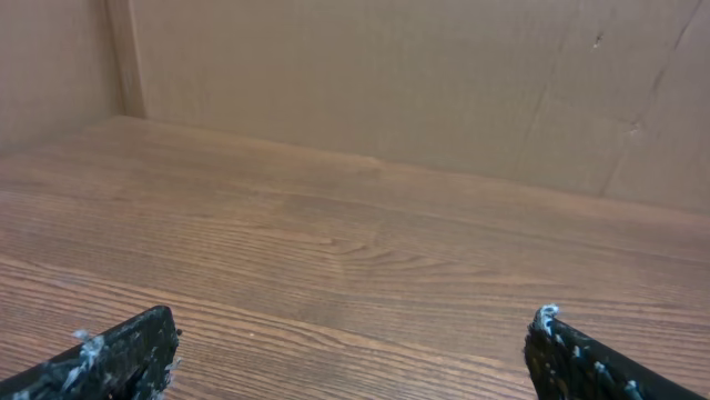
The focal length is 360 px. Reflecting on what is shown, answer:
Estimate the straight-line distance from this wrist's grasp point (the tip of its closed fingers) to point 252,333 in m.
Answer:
0.226

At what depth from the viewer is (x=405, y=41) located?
0.541 meters

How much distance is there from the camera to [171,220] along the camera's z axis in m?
0.411

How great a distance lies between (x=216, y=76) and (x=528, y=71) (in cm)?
50.3

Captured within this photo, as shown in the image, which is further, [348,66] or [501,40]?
[348,66]

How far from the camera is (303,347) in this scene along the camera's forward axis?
28.5cm

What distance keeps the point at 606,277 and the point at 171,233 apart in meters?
0.486

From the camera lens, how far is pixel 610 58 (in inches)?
19.81

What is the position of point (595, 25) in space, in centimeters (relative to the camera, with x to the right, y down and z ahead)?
(32.8, -24.1, 48.9)

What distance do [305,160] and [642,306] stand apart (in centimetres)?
47.3

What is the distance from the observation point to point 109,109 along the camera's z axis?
66.9 cm

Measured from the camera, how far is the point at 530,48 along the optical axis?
0.515 metres

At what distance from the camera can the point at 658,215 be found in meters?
0.550

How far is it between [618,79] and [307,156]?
478 mm

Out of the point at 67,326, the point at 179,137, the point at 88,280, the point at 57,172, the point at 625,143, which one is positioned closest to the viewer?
the point at 67,326

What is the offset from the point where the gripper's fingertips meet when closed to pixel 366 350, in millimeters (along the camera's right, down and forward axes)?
(9, 86, 193)

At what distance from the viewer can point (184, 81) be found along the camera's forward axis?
633 millimetres

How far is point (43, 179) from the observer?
460 mm

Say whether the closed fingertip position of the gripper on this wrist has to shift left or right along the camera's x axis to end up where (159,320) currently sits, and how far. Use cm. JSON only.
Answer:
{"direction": "left", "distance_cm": 4.7}

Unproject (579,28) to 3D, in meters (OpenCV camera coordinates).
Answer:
(0.309, -0.238, 0.493)

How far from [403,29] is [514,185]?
303 millimetres

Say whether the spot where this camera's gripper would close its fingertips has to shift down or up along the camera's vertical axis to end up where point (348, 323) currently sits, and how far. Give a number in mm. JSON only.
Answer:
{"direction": "down", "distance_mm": 72}

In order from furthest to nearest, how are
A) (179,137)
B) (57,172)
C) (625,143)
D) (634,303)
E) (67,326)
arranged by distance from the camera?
(179,137), (625,143), (57,172), (634,303), (67,326)

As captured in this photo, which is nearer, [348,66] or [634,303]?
[634,303]

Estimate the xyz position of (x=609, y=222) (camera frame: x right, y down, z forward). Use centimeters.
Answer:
(36.4, 3.2, 51.2)

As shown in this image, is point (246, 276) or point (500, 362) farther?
point (246, 276)

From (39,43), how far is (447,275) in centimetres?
66.9
